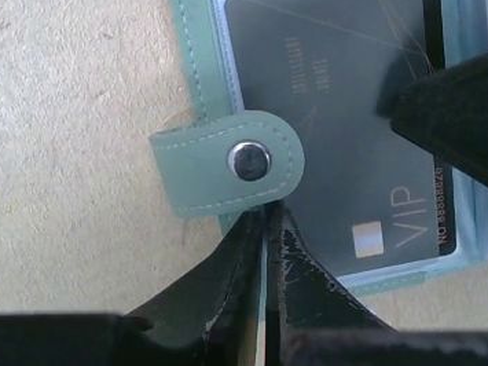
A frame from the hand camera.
Query: Once the photo is flipped top to bottom, which side of the frame holds the black credit card at pixel (330,48), left or right?
A: right
B: left
Result: A
Query: Should someone behind the camera, looking the same way, grab the black credit card at pixel (330,48) with their right or left hand if they want to reach across their body?
A: left
B: right
Result: A
